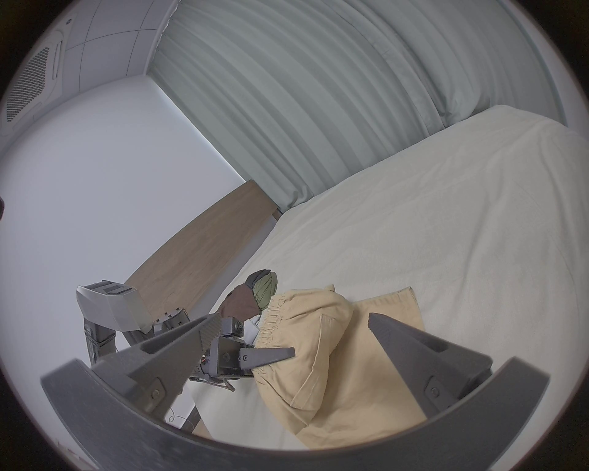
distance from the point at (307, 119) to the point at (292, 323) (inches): 48.2
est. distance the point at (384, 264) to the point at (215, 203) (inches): 47.7
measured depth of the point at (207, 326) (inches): 3.0
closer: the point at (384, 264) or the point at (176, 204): point at (384, 264)
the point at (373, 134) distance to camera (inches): 34.1
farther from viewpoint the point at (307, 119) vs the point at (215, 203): point at (215, 203)
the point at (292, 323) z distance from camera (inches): 7.8
